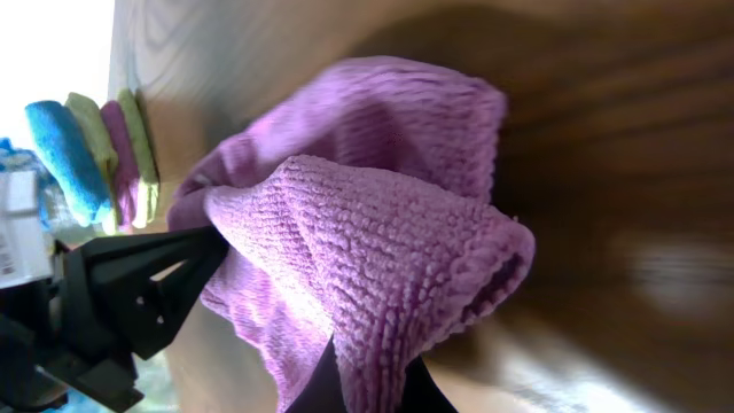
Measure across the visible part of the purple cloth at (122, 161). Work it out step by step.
Actual span ≈ 15.3 cm
Edge pixels: (113, 101), (132, 220)
Apparent span = √((132 - 113)² + (220 - 101)²) = 121 px
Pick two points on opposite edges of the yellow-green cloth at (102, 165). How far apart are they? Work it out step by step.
Actual span ≈ 15.3 cm
Edge pixels: (80, 94), (118, 217)
Apparent span = √((118 - 80)² + (217 - 94)²) = 129 px
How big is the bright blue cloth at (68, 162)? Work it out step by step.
Actual span ≈ 13.8 cm
Edge pixels: (40, 102), (96, 223)
Apparent span = √((96 - 40)² + (223 - 102)²) = 133 px
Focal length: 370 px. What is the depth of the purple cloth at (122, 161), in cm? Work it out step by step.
Distance = focal length × actual span / apparent span = 370 × 15.3 / 121 = 46.8 cm
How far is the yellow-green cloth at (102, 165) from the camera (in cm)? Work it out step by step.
Distance = focal length × actual span / apparent span = 370 × 15.3 / 129 = 43.9 cm
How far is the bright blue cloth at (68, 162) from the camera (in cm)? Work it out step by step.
Distance = focal length × actual span / apparent span = 370 × 13.8 / 133 = 38.4 cm
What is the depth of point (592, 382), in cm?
7.6
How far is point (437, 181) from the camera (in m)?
0.093
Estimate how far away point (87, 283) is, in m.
0.194
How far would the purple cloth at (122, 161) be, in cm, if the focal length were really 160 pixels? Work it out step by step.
Distance = focal length × actual span / apparent span = 160 × 15.3 / 121 = 20.2 cm
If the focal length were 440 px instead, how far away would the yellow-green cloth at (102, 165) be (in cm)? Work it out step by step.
Distance = focal length × actual span / apparent span = 440 × 15.3 / 129 = 52.2 cm
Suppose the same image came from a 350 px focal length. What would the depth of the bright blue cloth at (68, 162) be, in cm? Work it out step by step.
Distance = focal length × actual span / apparent span = 350 × 13.8 / 133 = 36.3 cm
